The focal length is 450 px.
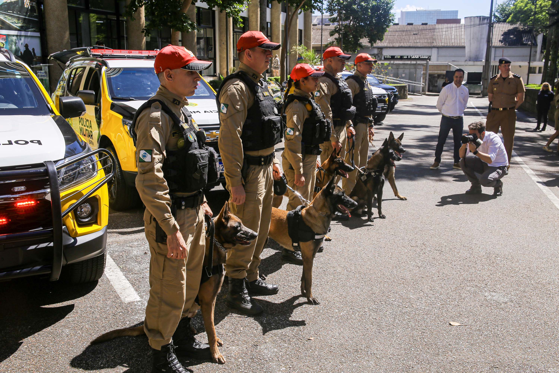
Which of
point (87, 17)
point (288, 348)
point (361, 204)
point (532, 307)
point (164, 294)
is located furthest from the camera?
point (87, 17)

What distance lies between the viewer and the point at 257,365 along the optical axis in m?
3.04

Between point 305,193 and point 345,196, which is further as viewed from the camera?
point 305,193

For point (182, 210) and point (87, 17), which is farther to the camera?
point (87, 17)

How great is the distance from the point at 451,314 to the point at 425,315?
229mm

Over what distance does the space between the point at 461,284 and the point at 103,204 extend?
11.1 ft

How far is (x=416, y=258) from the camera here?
5.00 meters

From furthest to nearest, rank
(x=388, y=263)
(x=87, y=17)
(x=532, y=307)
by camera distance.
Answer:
(x=87, y=17) > (x=388, y=263) > (x=532, y=307)

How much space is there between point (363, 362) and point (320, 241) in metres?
1.18

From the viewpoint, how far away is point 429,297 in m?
4.07

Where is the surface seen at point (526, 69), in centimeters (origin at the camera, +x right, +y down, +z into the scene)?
(3137, -1488, 5716)

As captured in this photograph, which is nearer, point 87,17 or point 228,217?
point 228,217

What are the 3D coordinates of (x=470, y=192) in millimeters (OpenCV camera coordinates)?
(3294, 104, 7754)

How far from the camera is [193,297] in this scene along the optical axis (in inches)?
119

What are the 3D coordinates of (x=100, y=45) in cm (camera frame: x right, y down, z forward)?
(-466, -367, 1177)

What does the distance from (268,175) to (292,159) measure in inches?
26.7

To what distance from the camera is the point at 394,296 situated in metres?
4.10

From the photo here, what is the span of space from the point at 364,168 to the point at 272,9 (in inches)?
973

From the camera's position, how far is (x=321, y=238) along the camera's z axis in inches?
158

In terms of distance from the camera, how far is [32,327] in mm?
3438

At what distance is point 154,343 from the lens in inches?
109

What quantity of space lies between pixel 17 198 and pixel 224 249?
149 cm

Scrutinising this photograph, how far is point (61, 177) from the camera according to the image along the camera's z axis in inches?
136
